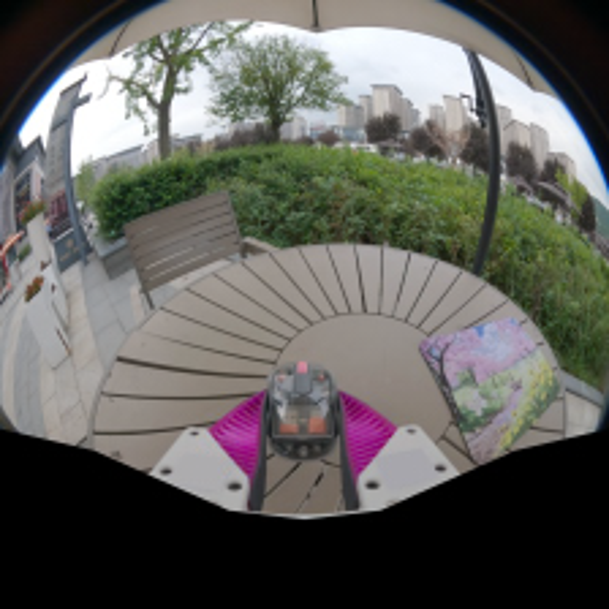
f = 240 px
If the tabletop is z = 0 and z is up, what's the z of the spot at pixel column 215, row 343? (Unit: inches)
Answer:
0.0 inches.
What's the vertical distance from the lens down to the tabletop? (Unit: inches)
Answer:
10.0 inches.
